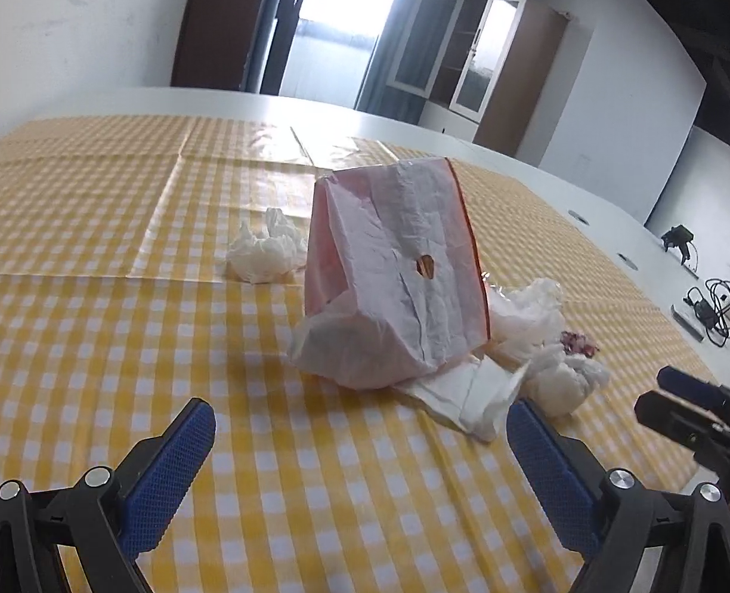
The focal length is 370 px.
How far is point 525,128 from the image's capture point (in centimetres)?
233.5

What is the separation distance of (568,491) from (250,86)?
11.170 ft

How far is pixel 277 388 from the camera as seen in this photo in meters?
0.202

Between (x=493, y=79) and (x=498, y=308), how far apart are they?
8.173 feet

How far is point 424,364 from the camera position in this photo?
21.8 centimetres

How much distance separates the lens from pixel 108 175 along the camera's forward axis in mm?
338

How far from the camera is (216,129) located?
1.809ft

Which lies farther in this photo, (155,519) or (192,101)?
(192,101)

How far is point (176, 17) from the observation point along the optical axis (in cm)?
138.1

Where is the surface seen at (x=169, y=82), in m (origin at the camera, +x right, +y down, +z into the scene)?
(-1.188, -1.312, 1.724)

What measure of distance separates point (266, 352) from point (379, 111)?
3.398 m

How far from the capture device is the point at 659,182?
256.2cm

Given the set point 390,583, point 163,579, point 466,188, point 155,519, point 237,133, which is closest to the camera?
point 155,519

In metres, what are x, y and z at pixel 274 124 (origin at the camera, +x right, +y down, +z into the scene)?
(-0.178, -0.340, 0.652)

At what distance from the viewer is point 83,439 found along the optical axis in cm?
13.3

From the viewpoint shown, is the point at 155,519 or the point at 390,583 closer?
the point at 155,519

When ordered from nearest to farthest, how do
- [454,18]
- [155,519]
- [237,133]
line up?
[155,519]
[237,133]
[454,18]

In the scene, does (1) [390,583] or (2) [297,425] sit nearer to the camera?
(1) [390,583]

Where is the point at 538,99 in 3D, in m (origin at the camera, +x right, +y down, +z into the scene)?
(1.271, -1.449, 2.192)

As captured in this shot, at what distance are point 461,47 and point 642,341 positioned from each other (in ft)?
9.774

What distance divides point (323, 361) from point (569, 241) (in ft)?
2.035

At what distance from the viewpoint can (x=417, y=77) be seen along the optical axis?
2872 mm

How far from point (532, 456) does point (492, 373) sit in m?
0.168
